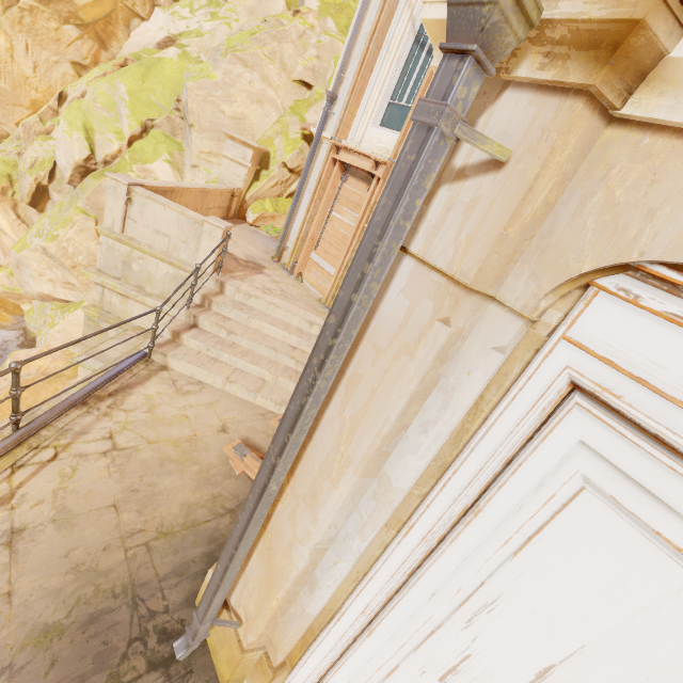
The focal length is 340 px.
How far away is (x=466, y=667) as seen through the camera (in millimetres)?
1789

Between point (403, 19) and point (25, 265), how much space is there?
16.8 meters

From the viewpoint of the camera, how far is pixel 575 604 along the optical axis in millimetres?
1449

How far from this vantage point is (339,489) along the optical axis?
6.46ft

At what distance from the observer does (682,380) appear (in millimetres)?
1128

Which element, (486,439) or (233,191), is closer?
(486,439)

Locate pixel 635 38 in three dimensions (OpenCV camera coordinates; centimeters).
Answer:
(84, -86, 98)

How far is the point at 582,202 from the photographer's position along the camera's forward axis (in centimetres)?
126

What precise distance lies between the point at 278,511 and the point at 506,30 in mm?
2708

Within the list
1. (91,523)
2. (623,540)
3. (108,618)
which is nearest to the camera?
(623,540)

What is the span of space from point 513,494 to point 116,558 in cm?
377

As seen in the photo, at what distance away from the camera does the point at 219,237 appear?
709 cm

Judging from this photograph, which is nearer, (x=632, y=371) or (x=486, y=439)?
(x=632, y=371)

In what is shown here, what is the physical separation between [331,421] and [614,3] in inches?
76.3

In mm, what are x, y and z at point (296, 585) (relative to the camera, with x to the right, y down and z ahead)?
(-315, 1693, 2371)

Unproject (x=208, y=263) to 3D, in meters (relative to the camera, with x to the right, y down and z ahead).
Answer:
(-2.85, -1.68, 7.32)

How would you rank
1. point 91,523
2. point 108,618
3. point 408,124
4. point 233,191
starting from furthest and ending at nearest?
point 233,191
point 408,124
point 91,523
point 108,618

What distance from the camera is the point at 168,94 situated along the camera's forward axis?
13453mm

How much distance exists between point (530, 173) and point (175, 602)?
4.33m

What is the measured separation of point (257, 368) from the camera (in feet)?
20.9

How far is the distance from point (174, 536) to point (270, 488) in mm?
2605

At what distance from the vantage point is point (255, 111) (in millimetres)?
12852

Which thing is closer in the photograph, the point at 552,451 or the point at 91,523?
the point at 552,451
